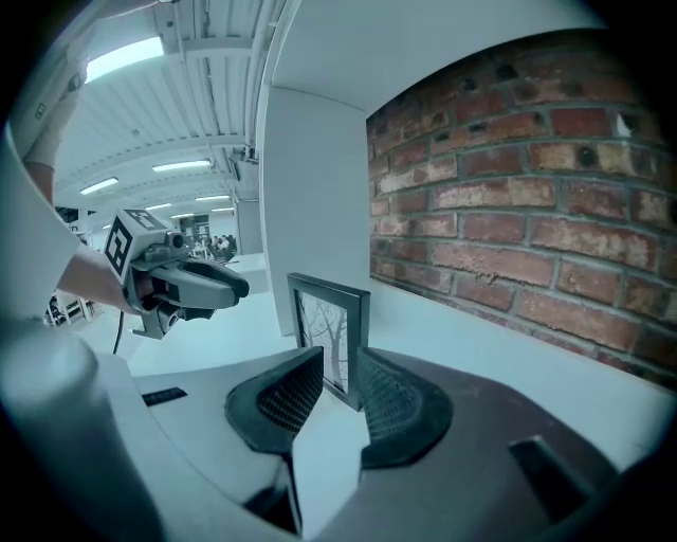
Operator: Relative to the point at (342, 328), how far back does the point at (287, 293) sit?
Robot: around 15.5 cm
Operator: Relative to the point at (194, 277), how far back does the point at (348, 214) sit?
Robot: around 19.6 cm
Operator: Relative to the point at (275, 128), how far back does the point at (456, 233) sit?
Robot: around 5.0 cm
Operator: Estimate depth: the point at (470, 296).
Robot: around 26.2 cm
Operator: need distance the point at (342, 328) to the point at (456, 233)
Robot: around 29.2 cm
